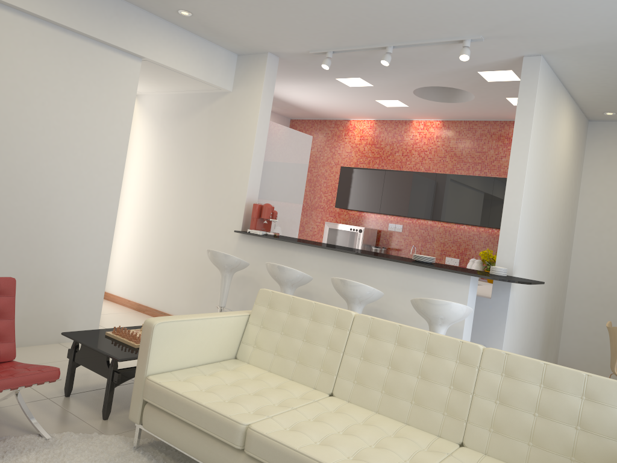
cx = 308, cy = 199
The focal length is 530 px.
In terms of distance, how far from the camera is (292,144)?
661cm

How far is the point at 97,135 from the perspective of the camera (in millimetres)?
4941

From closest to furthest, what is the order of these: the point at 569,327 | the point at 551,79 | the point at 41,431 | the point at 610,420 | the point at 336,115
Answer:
1. the point at 610,420
2. the point at 41,431
3. the point at 551,79
4. the point at 569,327
5. the point at 336,115

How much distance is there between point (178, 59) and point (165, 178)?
1.71m

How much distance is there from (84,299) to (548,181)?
15.2 ft

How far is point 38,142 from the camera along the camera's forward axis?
4522 millimetres

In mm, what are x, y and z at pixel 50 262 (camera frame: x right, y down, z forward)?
(-2275, 551, 4699)

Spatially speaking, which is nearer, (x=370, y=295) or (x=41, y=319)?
(x=370, y=295)

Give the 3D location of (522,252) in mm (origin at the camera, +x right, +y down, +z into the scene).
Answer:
(1950, 481, 4855)

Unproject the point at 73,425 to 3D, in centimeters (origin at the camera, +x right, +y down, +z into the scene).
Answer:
(-142, 137, 323)

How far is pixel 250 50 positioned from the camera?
589 cm

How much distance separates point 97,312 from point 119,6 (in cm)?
288

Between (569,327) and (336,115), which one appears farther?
(336,115)

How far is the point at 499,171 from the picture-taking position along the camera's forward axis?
288 inches

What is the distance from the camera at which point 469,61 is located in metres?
5.20

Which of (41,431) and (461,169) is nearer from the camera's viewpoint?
(41,431)

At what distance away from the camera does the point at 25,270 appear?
14.9 feet

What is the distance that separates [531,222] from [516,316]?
2.91 ft

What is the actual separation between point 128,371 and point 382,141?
5.87 meters

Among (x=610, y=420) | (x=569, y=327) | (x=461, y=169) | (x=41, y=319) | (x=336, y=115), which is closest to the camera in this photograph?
(x=610, y=420)

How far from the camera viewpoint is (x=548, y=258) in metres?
5.67

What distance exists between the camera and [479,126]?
755cm

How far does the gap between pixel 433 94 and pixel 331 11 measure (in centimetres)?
284
